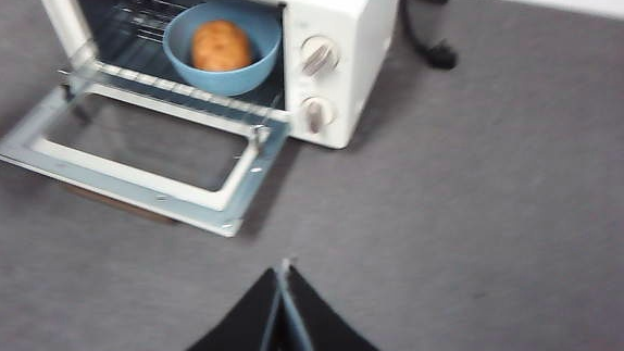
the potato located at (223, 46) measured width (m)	0.061
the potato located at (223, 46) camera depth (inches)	19.3
